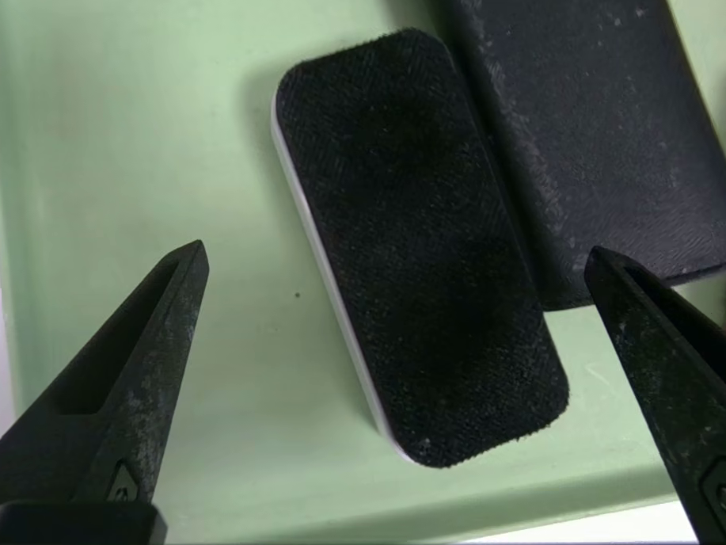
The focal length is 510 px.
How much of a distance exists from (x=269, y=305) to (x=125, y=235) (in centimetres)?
5.3

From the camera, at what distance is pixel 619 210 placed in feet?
0.49

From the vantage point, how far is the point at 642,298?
9.8 centimetres

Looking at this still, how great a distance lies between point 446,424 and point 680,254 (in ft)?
0.28

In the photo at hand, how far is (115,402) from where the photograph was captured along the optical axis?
0.244 ft

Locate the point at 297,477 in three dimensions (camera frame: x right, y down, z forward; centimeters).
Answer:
(-2.2, 6.9, 17.3)

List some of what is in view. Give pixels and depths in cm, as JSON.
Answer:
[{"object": "flat black fabric case", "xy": [594, 127], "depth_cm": 14.9}, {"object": "pale green plastic tray", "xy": [110, 102], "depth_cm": 16.9}]

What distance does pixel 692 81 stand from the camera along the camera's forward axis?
0.15 metres

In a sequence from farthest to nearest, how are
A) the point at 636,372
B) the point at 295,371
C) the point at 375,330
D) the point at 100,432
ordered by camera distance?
1. the point at 295,371
2. the point at 375,330
3. the point at 636,372
4. the point at 100,432

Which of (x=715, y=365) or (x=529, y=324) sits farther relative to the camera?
(x=529, y=324)

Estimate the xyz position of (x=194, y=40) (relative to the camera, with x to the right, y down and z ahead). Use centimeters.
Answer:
(-5.8, -7.9, 17.2)

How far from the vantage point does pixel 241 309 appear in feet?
0.56

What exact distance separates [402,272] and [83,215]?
108 mm

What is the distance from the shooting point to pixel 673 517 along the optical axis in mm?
189

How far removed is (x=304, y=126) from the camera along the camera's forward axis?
14.4 cm

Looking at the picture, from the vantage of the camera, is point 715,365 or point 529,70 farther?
point 529,70

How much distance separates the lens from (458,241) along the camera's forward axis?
5.78 inches
